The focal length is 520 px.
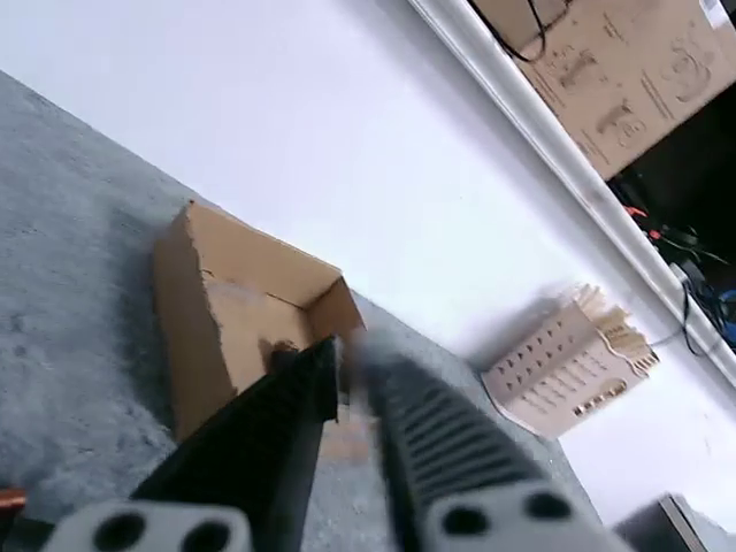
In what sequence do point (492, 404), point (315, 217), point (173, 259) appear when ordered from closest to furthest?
point (173, 259) → point (315, 217) → point (492, 404)

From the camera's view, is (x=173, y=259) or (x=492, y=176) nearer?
(x=173, y=259)

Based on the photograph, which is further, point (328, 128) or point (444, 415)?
point (328, 128)

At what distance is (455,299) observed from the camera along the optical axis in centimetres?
62.5

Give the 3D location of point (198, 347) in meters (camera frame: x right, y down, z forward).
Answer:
(-0.092, 0.040, 0.281)

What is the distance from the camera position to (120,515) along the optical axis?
7.4cm

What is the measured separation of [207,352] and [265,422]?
187 mm

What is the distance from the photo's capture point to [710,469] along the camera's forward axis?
42.16 inches

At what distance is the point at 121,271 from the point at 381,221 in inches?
10.76

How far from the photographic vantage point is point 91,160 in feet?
1.261

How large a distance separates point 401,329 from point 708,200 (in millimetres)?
913

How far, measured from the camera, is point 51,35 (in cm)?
37.4

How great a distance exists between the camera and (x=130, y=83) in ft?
1.330

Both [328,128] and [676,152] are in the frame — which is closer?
[328,128]

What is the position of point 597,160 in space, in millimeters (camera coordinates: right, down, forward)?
(256, -127, 580)

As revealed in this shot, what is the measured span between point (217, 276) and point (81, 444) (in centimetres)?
18.1

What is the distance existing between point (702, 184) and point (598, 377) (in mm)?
703

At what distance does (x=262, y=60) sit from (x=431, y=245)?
0.257m

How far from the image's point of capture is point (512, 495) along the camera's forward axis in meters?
0.080

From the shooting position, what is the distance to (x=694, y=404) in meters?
0.890

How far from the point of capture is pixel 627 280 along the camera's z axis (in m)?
0.670

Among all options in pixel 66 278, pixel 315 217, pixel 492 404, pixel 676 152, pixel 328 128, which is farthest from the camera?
pixel 676 152

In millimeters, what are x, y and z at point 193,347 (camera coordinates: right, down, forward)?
(-95, 40, 283)
